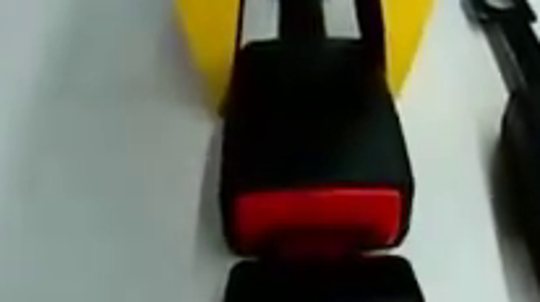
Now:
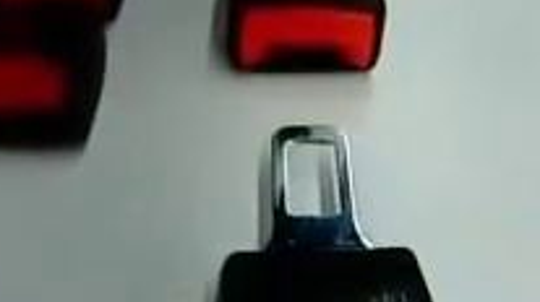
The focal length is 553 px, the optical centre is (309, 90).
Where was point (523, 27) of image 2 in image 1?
out of view
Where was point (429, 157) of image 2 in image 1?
out of view
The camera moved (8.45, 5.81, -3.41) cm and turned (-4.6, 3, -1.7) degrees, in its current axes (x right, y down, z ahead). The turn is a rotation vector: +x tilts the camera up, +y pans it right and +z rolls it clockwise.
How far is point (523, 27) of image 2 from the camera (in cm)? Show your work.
Same point in image 1: out of view, so can't triangulate
Depth by eye: about 21.6 cm
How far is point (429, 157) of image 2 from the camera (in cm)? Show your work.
Same point in image 1: out of view, so can't triangulate
Depth by eye: about 17.2 cm
